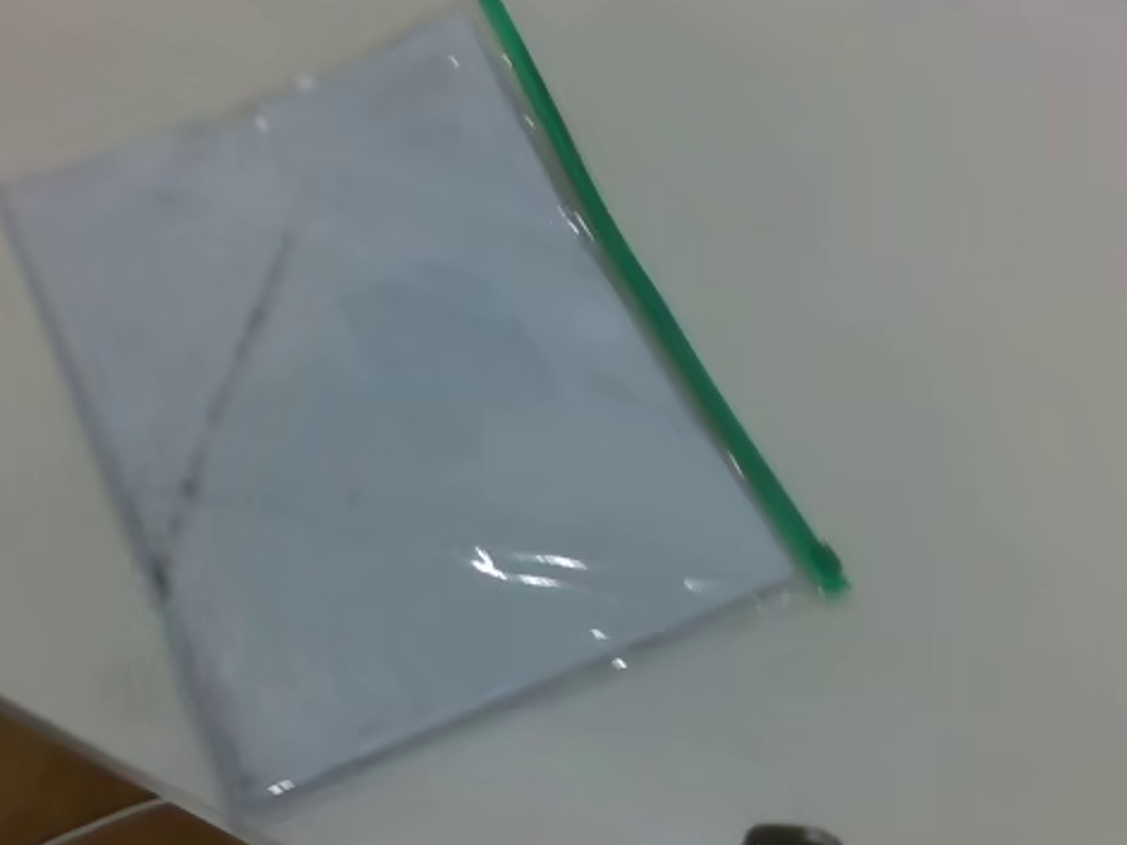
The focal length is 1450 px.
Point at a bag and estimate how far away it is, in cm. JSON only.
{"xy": [396, 400], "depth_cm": 57.7}
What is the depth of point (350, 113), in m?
0.65
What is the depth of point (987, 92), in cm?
66.8
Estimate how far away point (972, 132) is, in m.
0.66
